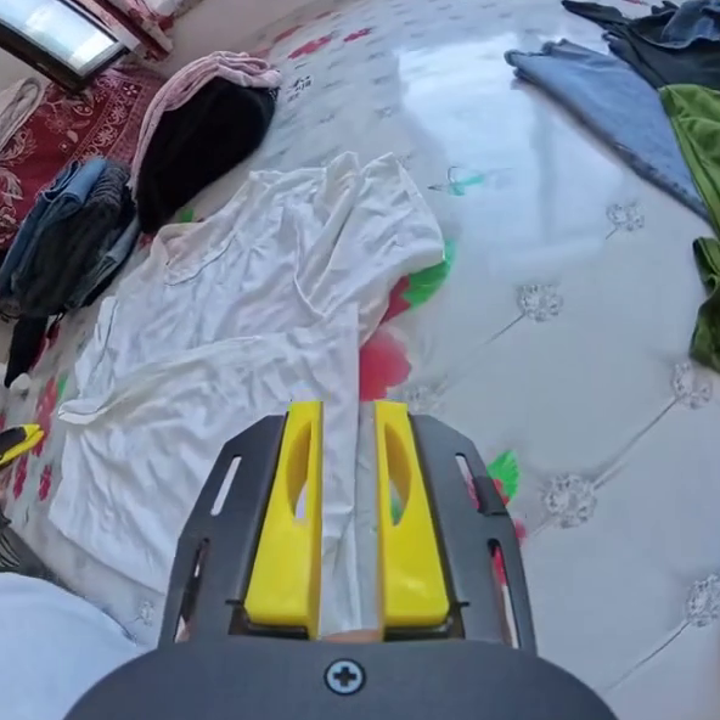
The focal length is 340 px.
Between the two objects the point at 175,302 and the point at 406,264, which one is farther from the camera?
the point at 175,302

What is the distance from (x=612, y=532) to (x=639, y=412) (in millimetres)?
80

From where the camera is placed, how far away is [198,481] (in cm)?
31.0

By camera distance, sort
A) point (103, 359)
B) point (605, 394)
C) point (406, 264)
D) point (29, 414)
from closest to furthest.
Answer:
1. point (605, 394)
2. point (406, 264)
3. point (103, 359)
4. point (29, 414)

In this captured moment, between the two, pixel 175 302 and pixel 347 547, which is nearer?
pixel 347 547

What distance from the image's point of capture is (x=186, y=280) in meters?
0.48

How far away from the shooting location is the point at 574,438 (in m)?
0.20

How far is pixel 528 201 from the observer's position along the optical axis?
0.941ft

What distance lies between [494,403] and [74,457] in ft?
2.18

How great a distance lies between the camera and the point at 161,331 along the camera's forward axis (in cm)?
45.5

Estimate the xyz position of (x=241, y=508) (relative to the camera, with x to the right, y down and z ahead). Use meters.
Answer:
(-0.028, 0.035, 0.073)

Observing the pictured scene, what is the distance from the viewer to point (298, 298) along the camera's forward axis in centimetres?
34.6

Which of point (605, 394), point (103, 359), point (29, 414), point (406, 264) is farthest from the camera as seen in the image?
point (29, 414)

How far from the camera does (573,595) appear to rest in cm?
15.6

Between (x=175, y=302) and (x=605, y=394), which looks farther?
(x=175, y=302)

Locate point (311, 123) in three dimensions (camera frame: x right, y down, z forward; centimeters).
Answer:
(-7.5, -42.2, 53.1)

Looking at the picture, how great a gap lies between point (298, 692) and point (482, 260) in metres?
0.30

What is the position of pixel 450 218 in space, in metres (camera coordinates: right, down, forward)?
(0.088, -0.137, 0.314)

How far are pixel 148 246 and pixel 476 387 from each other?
710 mm

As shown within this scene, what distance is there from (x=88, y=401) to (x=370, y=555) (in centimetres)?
54.8

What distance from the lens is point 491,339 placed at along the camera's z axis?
9.85 inches

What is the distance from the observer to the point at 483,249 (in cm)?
28.5

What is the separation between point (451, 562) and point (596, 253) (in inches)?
11.14
